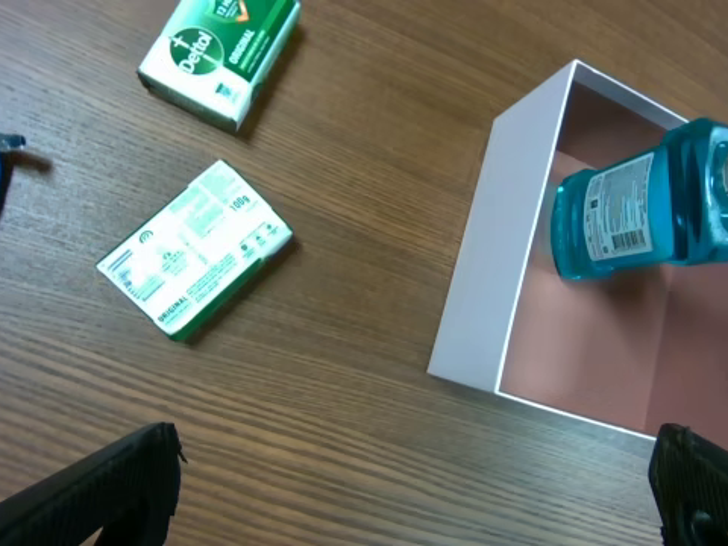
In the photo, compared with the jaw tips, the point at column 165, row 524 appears lower.
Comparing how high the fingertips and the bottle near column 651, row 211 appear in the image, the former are lower.
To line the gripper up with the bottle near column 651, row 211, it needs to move 13.0 cm to the right.
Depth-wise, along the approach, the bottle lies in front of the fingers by 18.9 cm.
